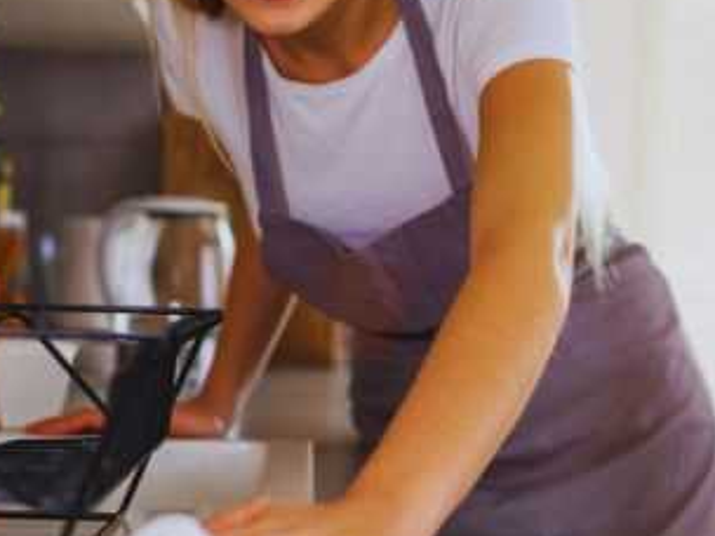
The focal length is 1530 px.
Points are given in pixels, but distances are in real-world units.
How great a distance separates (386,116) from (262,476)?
0.30m

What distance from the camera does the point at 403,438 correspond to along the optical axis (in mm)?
681

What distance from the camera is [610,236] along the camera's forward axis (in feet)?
4.74

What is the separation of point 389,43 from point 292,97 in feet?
0.31

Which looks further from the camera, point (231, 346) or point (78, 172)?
point (78, 172)

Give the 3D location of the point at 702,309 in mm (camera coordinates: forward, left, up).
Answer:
(4332, -968, -114)

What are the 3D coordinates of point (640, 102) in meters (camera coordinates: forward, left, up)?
(4.29, -0.80, 0.47)

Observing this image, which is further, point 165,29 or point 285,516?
point 165,29

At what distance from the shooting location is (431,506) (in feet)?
2.13

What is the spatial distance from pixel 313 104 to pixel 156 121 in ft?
4.64

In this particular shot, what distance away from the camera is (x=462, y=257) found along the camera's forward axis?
124 centimetres

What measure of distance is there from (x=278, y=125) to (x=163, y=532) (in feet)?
2.54

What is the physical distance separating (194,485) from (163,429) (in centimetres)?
39

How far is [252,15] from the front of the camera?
107 cm

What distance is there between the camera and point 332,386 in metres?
2.17

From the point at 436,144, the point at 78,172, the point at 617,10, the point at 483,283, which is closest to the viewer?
the point at 483,283

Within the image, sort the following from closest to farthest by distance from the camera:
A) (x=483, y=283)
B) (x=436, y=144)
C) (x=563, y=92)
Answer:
(x=483, y=283)
(x=563, y=92)
(x=436, y=144)

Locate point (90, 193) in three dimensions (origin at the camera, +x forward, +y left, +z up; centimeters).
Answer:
(261, 45, 13)

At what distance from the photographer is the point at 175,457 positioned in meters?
1.24

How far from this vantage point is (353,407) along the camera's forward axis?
1.44 metres

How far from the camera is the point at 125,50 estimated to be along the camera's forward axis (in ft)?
8.33

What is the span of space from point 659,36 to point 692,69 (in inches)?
5.2

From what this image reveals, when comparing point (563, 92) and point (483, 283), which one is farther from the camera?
point (563, 92)
